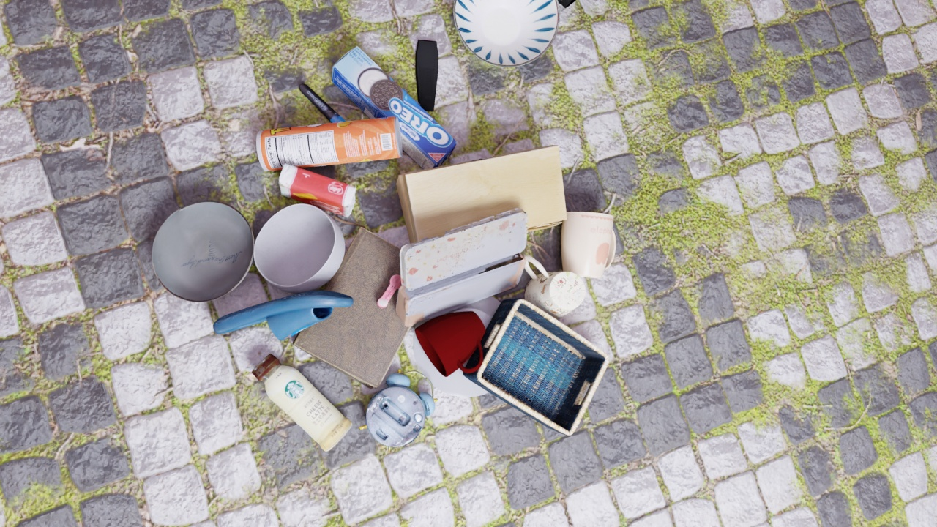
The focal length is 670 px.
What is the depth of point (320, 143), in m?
0.996
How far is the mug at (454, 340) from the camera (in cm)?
100.4
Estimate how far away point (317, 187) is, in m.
1.011
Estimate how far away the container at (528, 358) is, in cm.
104.7
